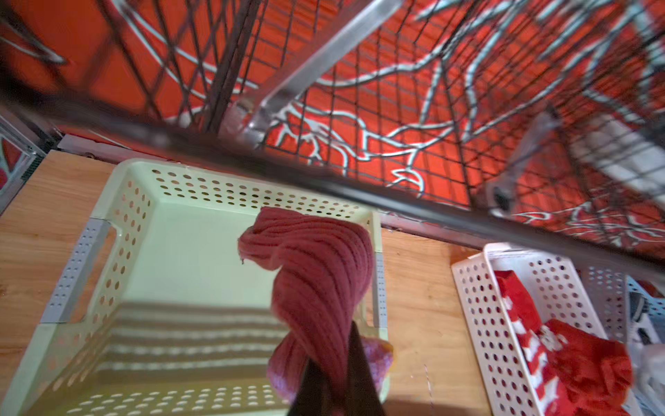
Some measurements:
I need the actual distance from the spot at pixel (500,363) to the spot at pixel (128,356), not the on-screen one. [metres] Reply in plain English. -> The actual distance between the spot at pixel (500,363) and the spot at pixel (128,356) is close to 0.463 m.
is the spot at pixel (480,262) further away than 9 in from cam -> Yes
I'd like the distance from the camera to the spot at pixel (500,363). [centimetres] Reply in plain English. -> The depth of the spot at pixel (500,363) is 33.5 cm.
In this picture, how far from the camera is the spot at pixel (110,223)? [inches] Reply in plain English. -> The spot at pixel (110,223) has a depth from the camera of 8.7 in.
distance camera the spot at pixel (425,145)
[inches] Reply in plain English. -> The distance from the camera to the spot at pixel (425,145) is 11.4 in.
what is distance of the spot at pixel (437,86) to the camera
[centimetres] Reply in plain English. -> In this image, the depth of the spot at pixel (437,86) is roughly 21.9 cm.
